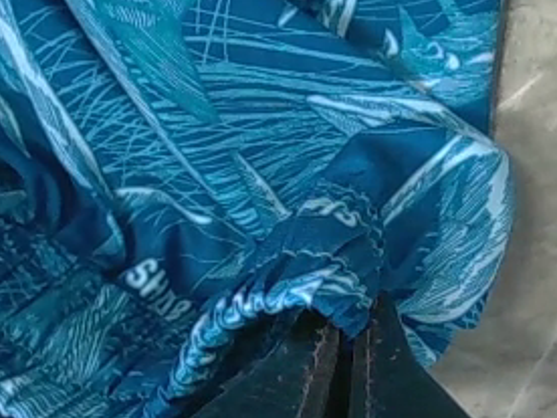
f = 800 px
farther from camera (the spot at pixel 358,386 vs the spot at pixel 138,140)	The spot at pixel 138,140
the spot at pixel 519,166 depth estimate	18.6 cm
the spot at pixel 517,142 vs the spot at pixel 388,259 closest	The spot at pixel 388,259
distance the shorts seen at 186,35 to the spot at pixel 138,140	2.5 cm
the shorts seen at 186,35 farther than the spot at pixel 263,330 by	3.4 cm
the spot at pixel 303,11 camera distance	17.7 cm
